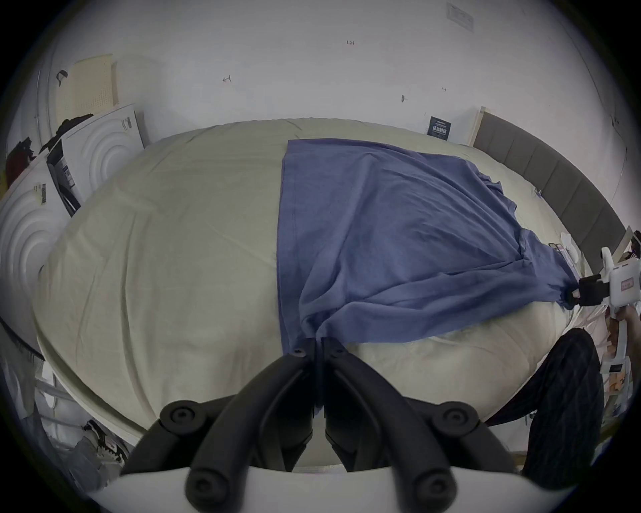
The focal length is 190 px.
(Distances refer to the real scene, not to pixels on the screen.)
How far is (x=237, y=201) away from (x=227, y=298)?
15.5cm

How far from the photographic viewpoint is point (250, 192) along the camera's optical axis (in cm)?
27.1

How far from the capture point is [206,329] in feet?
0.48

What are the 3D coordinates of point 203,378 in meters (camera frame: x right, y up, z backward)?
(-0.099, -0.102, -0.118)

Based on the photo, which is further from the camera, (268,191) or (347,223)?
(268,191)

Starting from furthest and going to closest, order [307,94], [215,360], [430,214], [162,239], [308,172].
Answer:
[307,94], [308,172], [430,214], [162,239], [215,360]

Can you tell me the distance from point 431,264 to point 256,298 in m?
0.19

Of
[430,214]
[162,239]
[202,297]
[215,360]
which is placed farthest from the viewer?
[430,214]

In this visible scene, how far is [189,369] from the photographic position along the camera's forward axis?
122 mm

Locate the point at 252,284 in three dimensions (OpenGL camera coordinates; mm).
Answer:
(-68, -26, -178)

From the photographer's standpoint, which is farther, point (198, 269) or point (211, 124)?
point (211, 124)

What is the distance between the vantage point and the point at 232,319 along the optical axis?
15.5 centimetres

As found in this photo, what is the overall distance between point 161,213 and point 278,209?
0.685ft

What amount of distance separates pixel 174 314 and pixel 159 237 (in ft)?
0.43

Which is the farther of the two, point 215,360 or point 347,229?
point 347,229

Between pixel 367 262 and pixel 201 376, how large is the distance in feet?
0.64

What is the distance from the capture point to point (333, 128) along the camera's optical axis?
0.59 metres

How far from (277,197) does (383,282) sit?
0.19 m

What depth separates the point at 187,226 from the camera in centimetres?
22.0

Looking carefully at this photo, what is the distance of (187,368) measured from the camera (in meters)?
0.12

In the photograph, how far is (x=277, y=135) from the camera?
1.627 ft

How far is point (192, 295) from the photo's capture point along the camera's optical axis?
0.537 feet

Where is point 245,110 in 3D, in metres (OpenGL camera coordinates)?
(-0.412, 0.809, -0.789)
